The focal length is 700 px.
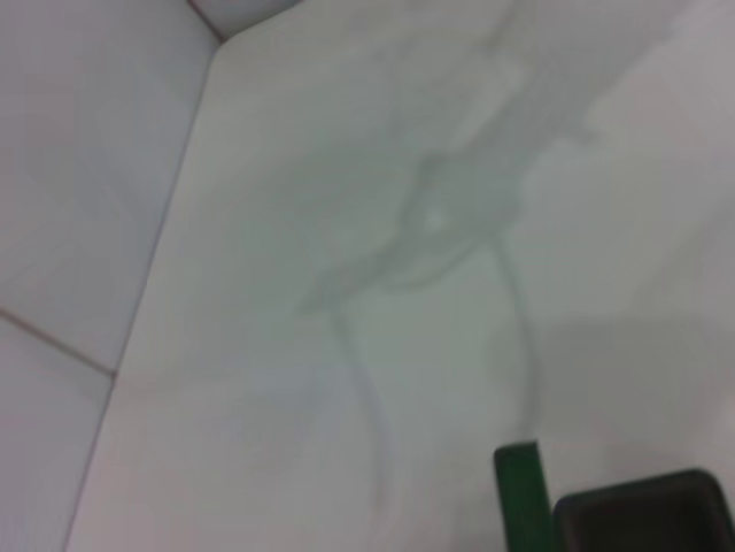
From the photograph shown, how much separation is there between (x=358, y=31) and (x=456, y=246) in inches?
10.47

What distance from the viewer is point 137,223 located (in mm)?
544

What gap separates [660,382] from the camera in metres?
0.300

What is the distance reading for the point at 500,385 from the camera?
33.7cm

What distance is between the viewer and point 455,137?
1.476 feet

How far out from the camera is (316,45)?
0.603 m

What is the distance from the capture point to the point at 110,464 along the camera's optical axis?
0.448m

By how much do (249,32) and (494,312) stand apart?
0.446 metres

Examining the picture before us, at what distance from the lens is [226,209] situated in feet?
1.758

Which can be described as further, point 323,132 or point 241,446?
point 323,132

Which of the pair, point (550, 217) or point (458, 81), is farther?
point (458, 81)

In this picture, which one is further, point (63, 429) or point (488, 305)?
point (63, 429)

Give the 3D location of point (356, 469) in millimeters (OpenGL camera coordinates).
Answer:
(-2, -96, -354)

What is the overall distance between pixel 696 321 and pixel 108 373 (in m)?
0.367

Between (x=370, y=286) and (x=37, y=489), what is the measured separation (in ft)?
0.772

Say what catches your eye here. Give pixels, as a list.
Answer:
- green glasses case (636, 515)

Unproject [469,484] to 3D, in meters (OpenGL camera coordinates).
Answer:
(0.050, -0.093, -0.319)

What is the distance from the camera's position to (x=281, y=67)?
0.613 metres
